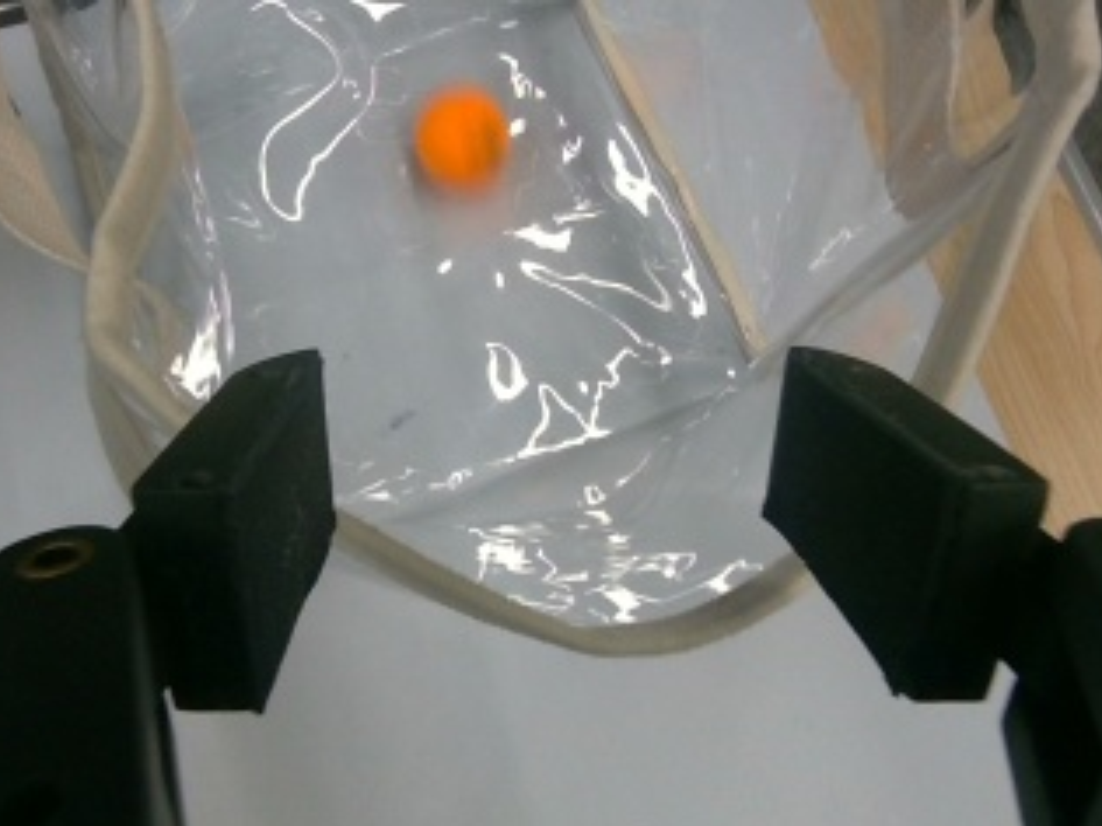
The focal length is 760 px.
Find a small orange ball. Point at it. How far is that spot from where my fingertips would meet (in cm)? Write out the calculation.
Where the fingertips would meet: at (559, 463), depth ≈ 11.2 cm
Small orange ball: at (460, 138), depth ≈ 33.6 cm
Ahead = object depth − fingertip depth = 33.6 − 11.2 = 22.4 cm
Right of the fingertips ≈ -2.6 cm
Down from the fingertips ≈ -13.1 cm
Straight-line distance = √(ahead² + right² + down²) = √(22.4² + (-2.6)² + (-13.1)²) = 26.1 cm
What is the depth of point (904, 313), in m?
0.34
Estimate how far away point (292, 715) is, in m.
0.30
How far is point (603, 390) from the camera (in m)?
0.33
